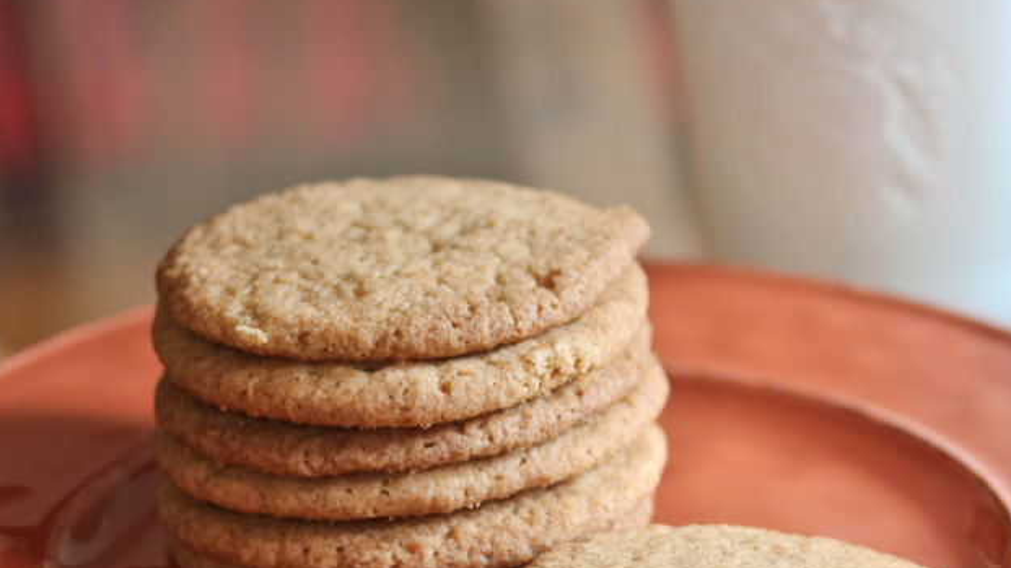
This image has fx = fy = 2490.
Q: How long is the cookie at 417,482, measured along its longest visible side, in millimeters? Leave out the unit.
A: 72
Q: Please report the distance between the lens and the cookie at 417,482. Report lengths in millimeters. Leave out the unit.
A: 371
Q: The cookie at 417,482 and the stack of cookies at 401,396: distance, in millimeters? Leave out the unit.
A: 15
